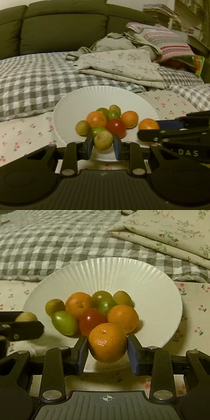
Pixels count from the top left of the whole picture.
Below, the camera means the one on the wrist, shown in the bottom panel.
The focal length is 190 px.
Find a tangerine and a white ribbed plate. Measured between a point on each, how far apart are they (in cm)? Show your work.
Tangerine: pixel (108, 342), depth ≈ 12.9 cm
White ribbed plate: pixel (148, 276), depth ≈ 28.3 cm
Offset across the image ≈ 8.6 cm
Depth offset = 28.3 − 12.9 = 15.4 cm
Distance = √(offset across the image² + depth offset²) = √(8.6² + 15.4²) = 17.6 cm
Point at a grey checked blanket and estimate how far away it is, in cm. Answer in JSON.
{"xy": [47, 245], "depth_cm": 36.9}
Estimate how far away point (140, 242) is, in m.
0.332
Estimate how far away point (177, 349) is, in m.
0.215
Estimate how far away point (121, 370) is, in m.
0.203
